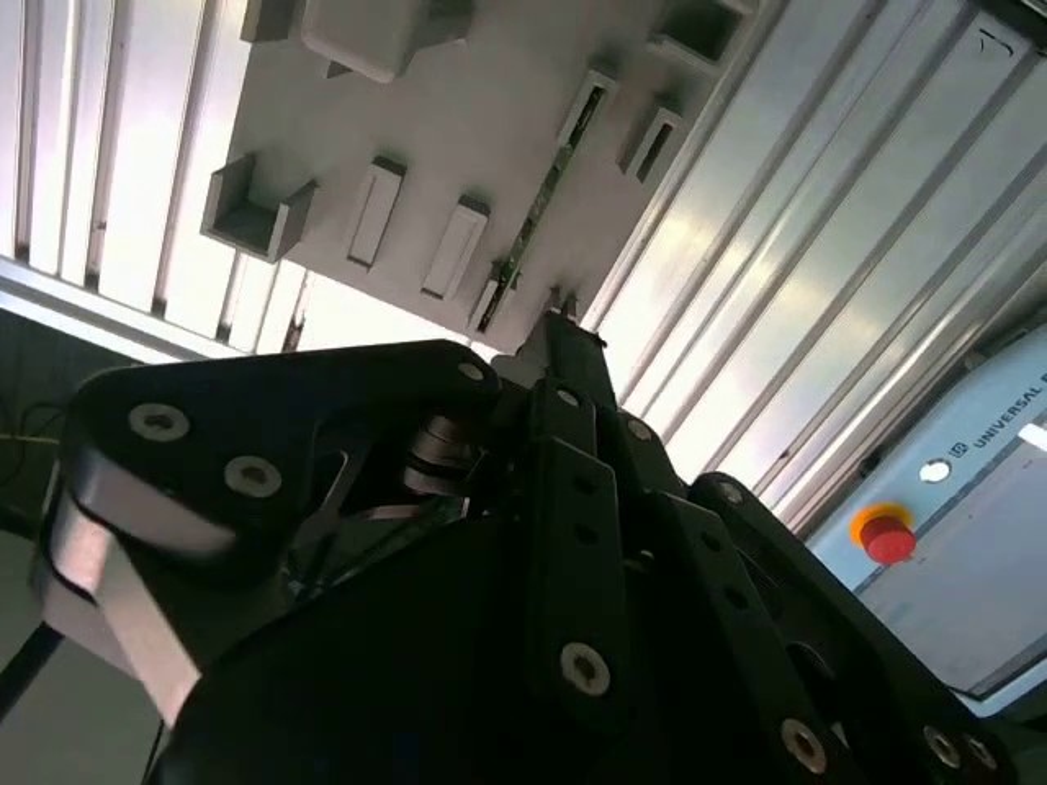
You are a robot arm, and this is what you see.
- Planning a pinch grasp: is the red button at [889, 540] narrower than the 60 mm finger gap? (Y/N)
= Y
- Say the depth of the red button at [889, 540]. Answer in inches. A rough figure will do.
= 15
